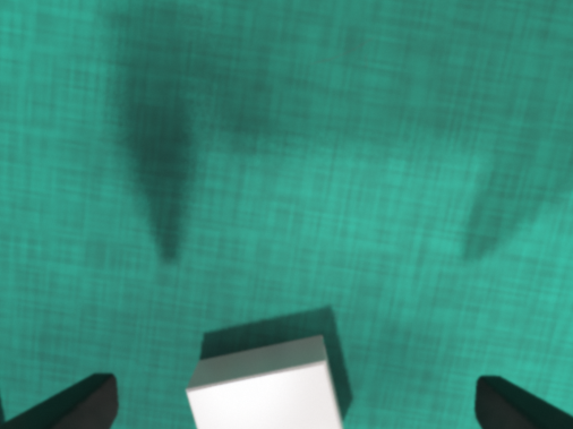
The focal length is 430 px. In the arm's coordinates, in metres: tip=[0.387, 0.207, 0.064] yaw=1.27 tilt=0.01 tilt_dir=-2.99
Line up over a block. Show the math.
Block: pixel (267, 411)
Going straight down, the gripper lands at: (295, 320)
Offset right in the image ≈ -0.009 m
Offset up in the image ≈ -0.024 m
Image right, in the arm's axes = (cos(yaw), sin(yaw)) = (cos(1.27), sin(1.27)) = (0.296, 0.955)
Image up, in the arm's axes = (-sin(yaw), cos(yaw)) = (-0.955, 0.296)
Move = offset right * image right + offset up * image up = -0.009 * (0.296, 0.955) + (-0.024) * (-0.955, 0.296) = (0.020, -0.016) m
New position = tip + move = (0.387, 0.207) + (0.020, -0.016) = (0.407, 0.191) m
Length of the move = sqrt(0.020^2 + (-0.016)^2) = 0.026 m
Lined up before moving (within 0.02 m)? 0.026 >= 0.02, so no
